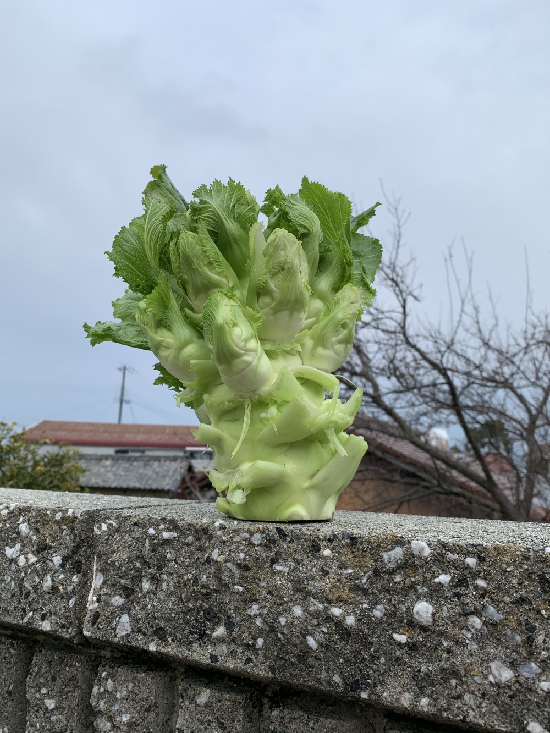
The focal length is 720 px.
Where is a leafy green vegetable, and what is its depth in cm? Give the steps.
Position in the image: (252, 332)
Edge pixels: (210, 186), (307, 517)
Size in pixels = sqrt((307 - 210)^2 + (517 - 186)^2) = 345 px
Real size ≈ 31.2 cm
Distance from the camera = focal length * real size / size in pixels = 720 * 31.2 / 345 = 65.1 cm
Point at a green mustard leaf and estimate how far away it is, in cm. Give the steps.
Position in the image: (329, 210)
Edge pixels: (305, 176), (348, 243)
Size in pixels = sqrt((348 - 305)^2 + (243 - 176)^2) = 80 px
Real size ≈ 7.4 cm
Distance from the camera = focal length * real size / size in pixels = 720 * 7.4 / 80 = 66.6 cm
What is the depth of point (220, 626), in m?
0.628
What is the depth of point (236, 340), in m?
0.629
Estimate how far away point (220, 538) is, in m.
0.633
